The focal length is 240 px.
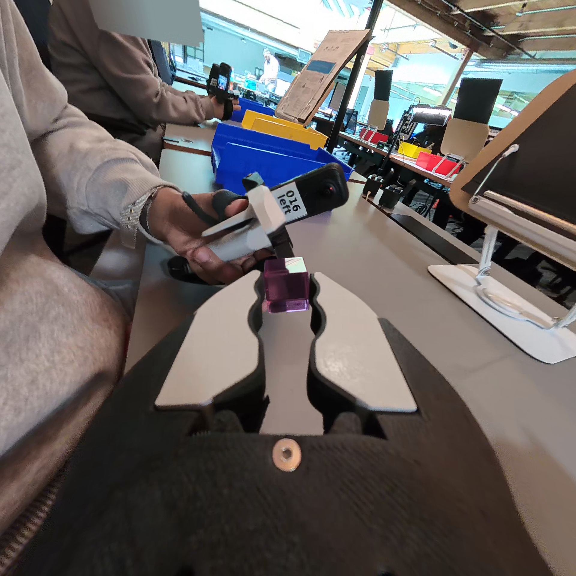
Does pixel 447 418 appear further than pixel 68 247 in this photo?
No

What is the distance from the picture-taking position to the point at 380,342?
8.4cm

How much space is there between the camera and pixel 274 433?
0.182 metres

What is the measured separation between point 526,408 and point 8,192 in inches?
19.02

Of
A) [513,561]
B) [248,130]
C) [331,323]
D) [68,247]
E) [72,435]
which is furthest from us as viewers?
[68,247]

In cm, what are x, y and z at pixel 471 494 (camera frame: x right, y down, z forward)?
(3.7, 4.2, 4.9)

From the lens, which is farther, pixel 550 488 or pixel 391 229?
pixel 391 229

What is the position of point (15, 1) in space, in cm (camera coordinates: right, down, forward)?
(-82.6, -86.9, 73.2)

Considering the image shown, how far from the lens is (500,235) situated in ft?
5.790

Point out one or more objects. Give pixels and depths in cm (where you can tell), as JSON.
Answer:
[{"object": "clear purple cube", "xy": [286, 289]}, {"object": "white-based stand", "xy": [498, 299], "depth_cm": 42.2}, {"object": "yellow bin", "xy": [280, 124]}, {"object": "grey table", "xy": [389, 258], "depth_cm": 47.1}, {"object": "blue bin", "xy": [274, 156], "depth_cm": 46.8}]

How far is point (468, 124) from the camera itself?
1.661 metres

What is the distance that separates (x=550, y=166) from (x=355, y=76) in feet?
4.980

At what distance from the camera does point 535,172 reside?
338 millimetres

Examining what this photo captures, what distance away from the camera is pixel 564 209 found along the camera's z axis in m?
0.304

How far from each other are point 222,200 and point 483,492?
0.693ft

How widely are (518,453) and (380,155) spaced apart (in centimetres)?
274.2

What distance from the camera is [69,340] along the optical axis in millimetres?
199

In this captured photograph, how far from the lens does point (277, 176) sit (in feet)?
1.648
